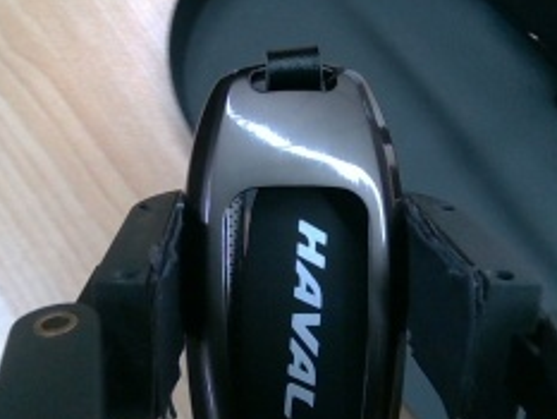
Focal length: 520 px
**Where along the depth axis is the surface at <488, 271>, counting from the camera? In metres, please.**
Roughly 0.070 metres from the viewpoint.

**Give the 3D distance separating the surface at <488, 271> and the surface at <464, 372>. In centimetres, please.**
~1.4 centimetres

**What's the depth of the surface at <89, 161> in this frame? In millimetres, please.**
Estimated at 235 millimetres.

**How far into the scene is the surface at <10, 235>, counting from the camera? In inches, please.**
Looks like 9.0 inches.

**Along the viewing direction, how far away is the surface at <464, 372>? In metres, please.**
Maybe 0.072 metres.

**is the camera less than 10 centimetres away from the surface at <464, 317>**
yes

